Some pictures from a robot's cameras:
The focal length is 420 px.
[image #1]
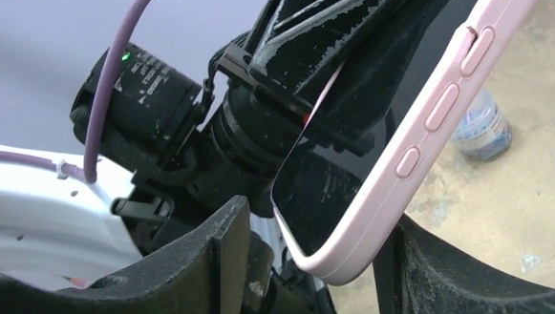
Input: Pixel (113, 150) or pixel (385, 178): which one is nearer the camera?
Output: pixel (385, 178)
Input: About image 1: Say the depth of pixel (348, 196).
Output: 10 centimeters
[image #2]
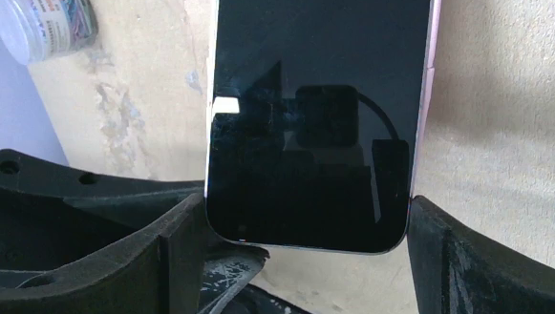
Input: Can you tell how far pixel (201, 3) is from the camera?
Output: 25 centimeters
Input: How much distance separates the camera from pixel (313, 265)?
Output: 29 centimeters
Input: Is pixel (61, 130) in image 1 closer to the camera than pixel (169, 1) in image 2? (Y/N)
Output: N
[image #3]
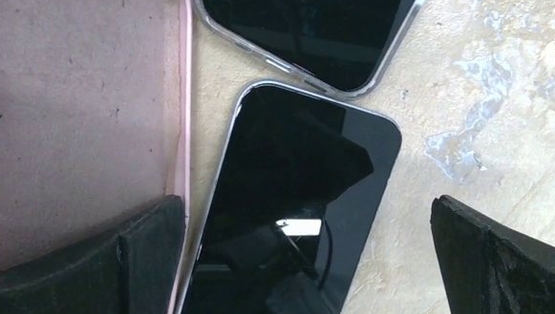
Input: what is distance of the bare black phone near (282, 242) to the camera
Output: 17 centimeters
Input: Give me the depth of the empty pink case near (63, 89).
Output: 10 centimeters
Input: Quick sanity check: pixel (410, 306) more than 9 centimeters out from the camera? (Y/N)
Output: Y
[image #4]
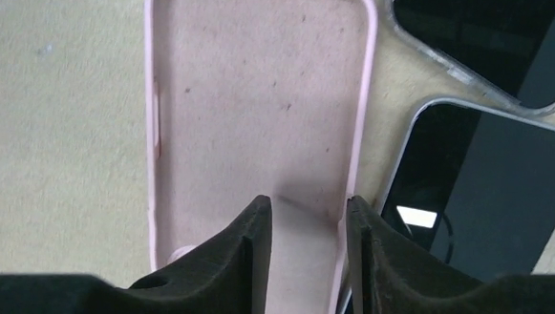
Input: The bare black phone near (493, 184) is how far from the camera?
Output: 15 centimeters
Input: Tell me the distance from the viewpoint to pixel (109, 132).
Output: 16 centimeters
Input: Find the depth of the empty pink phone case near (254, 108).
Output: 16 centimeters
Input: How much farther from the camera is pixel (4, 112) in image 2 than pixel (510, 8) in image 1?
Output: 45 centimeters
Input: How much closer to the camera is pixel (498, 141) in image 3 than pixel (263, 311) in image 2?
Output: 17 centimeters
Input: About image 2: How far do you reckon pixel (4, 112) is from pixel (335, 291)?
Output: 48 centimeters
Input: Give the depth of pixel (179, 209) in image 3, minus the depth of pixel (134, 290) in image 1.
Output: 8 centimeters
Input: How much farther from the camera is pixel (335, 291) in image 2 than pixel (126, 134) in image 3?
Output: 16 centimeters
